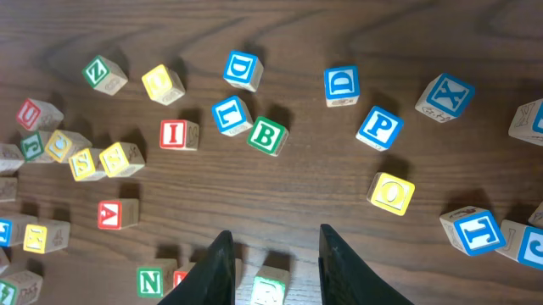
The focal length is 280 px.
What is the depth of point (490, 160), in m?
0.253
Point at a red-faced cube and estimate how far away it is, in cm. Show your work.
Location: (180, 130)
Endpoints: (161, 134), (199, 135)
Span in pixels = sqrt((199 - 161)^2 + (135 - 134)^2) = 38 px
True span: about 4.0 cm
Distance from the camera = focal length * true span / span in pixels = 280 * 4.0 / 38 = 29.5 cm
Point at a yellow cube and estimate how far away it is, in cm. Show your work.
Location: (391, 191)
Endpoints: (384, 208), (396, 177)
Span in pixels = sqrt((396 - 384)^2 + (208 - 177)^2) = 33 px
True span: about 3.0 cm
Distance from the camera = focal length * true span / span in pixels = 280 * 3.0 / 33 = 25.5 cm
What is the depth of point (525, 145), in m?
0.248
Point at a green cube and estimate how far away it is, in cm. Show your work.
Location: (268, 135)
Endpoints: (260, 150), (274, 122)
Span in pixels = sqrt((274 - 260)^2 + (150 - 122)^2) = 31 px
True span: about 3.0 cm
Distance from the camera = focal length * true span / span in pixels = 280 * 3.0 / 31 = 27.1 cm
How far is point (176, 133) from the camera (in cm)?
28.9
